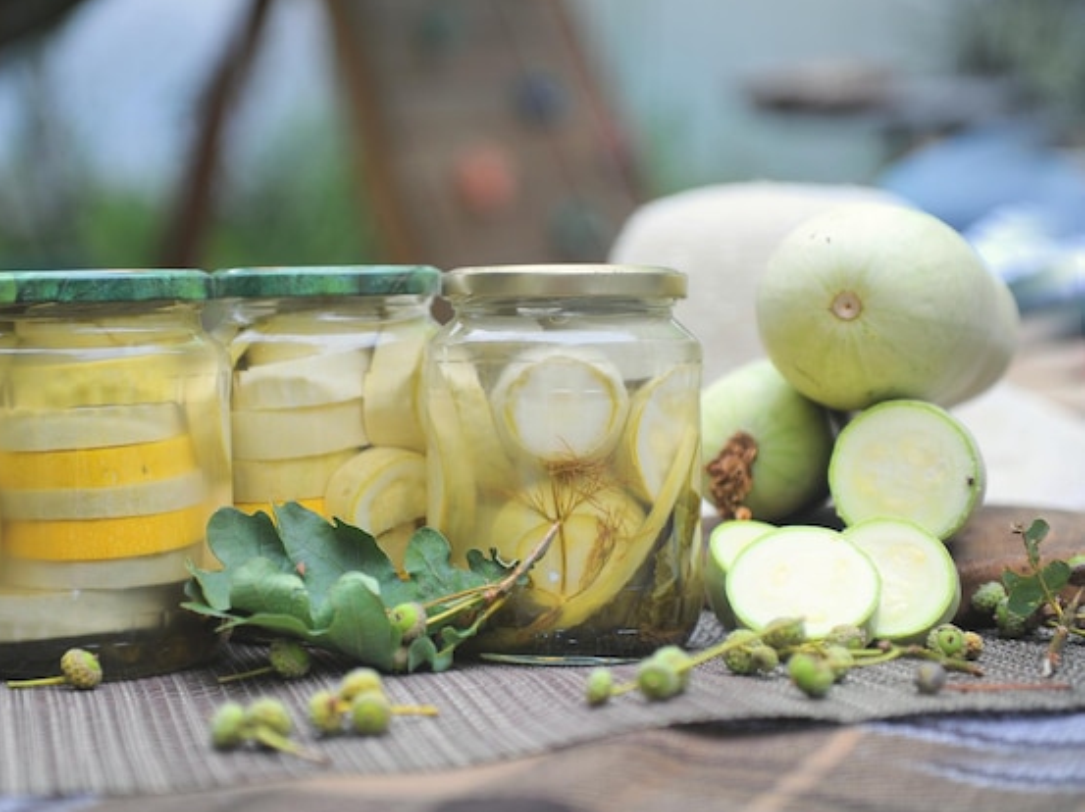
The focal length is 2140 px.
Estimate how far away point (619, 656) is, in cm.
75.4
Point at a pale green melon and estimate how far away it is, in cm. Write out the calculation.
Pixel: (883, 310)
Edge pixels: (758, 287), (1015, 334)
Size in pixels = √((1015 - 758)² + (334 - 287)²) = 261 px
True size ≈ 10.2 cm
Distance from the camera = focal length · true size / size in pixels = 2140 · 10.2 / 261 = 83.6 cm
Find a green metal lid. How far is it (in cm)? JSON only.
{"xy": [83, 287], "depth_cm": 72.3}
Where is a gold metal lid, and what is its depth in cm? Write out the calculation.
Pixel: (564, 281)
Edge pixels: (442, 281), (687, 281)
Size in pixels = 687 - 442 = 245 px
True size ≈ 8.6 cm
Distance from the camera = focal length · true size / size in pixels = 2140 · 8.6 / 245 = 75.1 cm
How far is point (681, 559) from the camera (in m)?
0.77
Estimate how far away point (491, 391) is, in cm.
75.7
